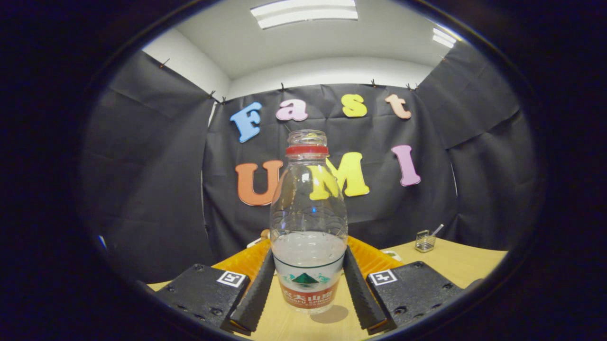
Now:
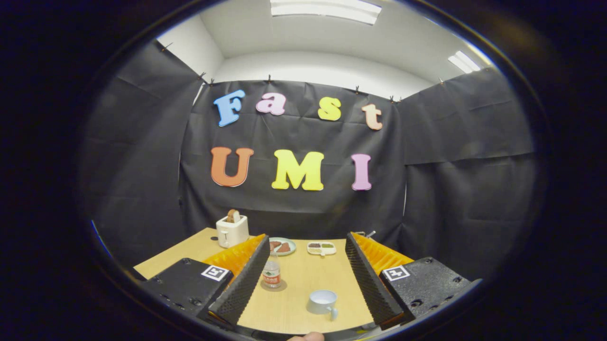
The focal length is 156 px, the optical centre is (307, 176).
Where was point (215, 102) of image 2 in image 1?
[231, 118]
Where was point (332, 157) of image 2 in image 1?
[371, 154]
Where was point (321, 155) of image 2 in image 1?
[359, 155]
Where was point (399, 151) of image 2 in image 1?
[435, 137]
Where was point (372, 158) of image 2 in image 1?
[413, 148]
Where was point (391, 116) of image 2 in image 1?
[415, 103]
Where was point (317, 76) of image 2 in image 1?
[330, 79]
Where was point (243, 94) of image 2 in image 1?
[259, 106]
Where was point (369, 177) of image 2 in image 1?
[415, 169]
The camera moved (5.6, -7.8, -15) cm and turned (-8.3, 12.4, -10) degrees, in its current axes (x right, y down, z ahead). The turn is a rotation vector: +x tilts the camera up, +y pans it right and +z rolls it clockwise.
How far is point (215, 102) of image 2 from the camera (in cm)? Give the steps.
In image 1: (231, 118)
Lens distortion: too large to triangulate
Depth ≈ 99.2 cm
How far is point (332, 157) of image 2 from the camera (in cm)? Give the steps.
In image 1: (371, 154)
Lens distortion: small
With the camera's turn undone = (371, 154) rotated by (8.3, -12.4, 10) degrees = (340, 141)
Parallax in y = 141 − 157 = -16 px
Pixels from centre = 141 − 176 = -35 px
Depth = (focal length × move down − pixels from centre × move ahead) / parallax = (156 × (-7.8) − (-35) × (-15)) / (-16) = (-1216.8 − 525) / (-16) = -1741.8 / (-16) = 108.9 cm
